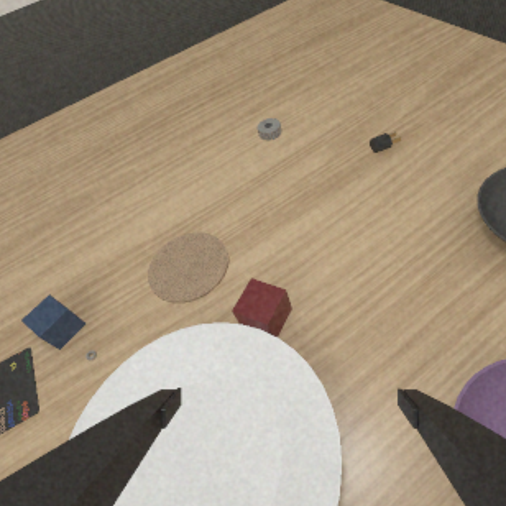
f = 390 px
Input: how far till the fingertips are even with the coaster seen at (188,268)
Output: Roughly 33.3 cm.
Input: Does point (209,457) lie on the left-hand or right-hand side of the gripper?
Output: Left.
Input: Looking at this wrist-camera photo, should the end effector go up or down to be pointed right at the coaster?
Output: Up.
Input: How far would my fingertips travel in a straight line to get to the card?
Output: Roughly 42.0 cm.
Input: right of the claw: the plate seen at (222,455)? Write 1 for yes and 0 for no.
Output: 0
